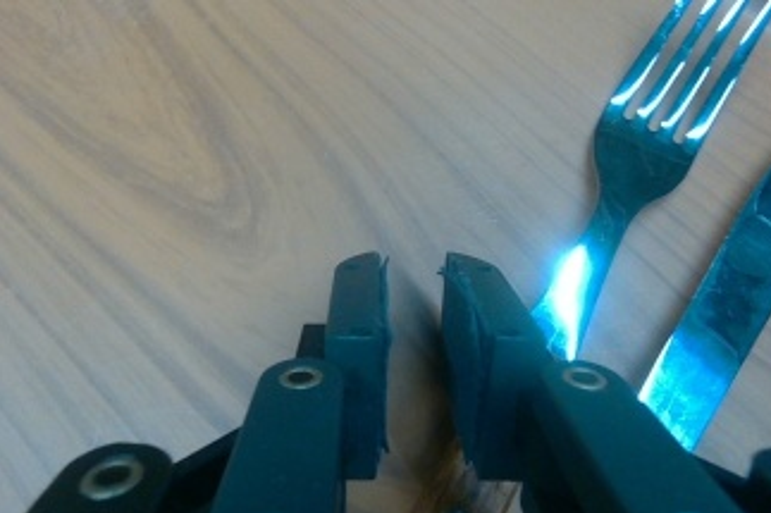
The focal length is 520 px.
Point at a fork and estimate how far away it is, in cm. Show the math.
Position in the image: (645, 158)
Opposite edges: (595, 140), (677, 185)
Span in the image = √((677 - 595)² + (185 - 140)²) = 94 px
True span ≈ 2.1 cm
Depth = focal length × true span / span in the image = 520 × 2.1 / 94 = 11.6 cm
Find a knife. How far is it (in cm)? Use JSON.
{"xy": [757, 258], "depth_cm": 11.2}
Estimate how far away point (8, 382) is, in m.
0.11
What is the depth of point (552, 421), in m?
0.07
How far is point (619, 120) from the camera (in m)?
0.13
